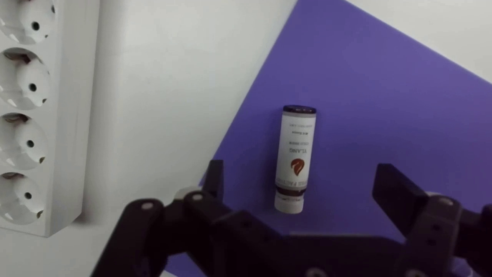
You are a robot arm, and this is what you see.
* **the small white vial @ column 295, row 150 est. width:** 2.4 cm
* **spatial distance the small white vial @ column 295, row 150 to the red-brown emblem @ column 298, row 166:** 1.2 cm
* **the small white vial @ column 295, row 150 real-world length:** 8.0 cm
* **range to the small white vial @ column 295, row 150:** 19.6 cm
